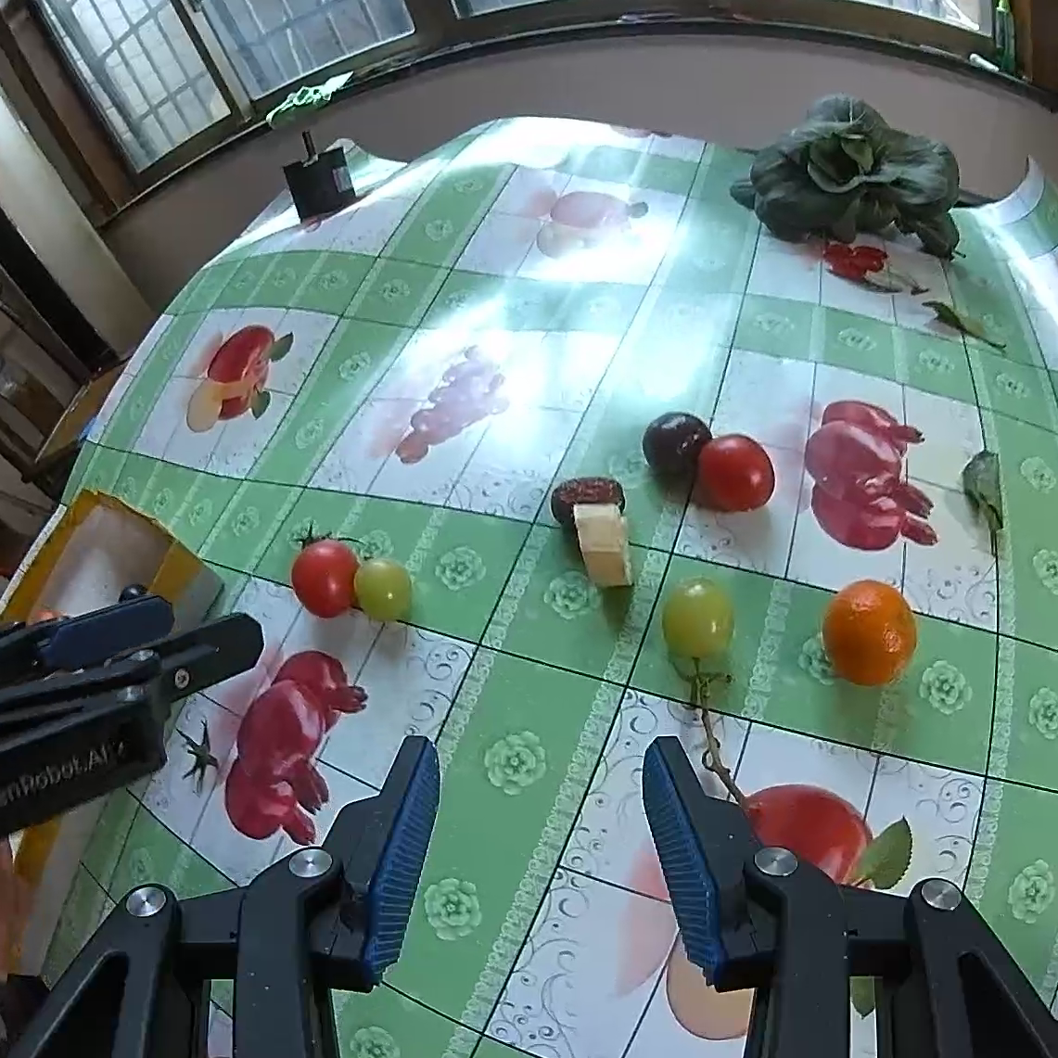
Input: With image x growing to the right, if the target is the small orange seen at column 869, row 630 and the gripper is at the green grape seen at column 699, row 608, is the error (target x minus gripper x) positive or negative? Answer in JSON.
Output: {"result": "positive"}
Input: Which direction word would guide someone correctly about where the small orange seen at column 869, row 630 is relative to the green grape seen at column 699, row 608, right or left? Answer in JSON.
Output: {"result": "right"}
